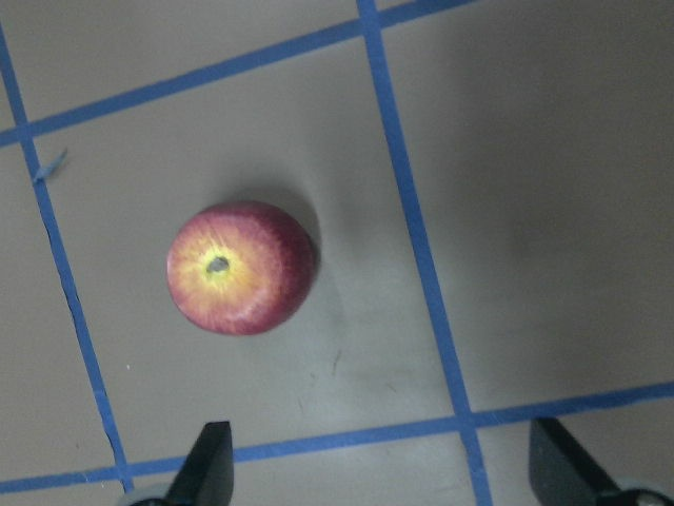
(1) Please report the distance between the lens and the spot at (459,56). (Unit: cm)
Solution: Maybe 27.4 cm.
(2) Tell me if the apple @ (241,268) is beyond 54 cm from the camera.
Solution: no
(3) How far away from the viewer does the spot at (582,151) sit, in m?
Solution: Around 0.273 m.
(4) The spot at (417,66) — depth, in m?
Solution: Looks like 0.278 m.
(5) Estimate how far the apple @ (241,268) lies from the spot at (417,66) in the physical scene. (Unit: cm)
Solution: Straight line: 14.9 cm.
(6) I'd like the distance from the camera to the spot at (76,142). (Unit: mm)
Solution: Approximately 316 mm.
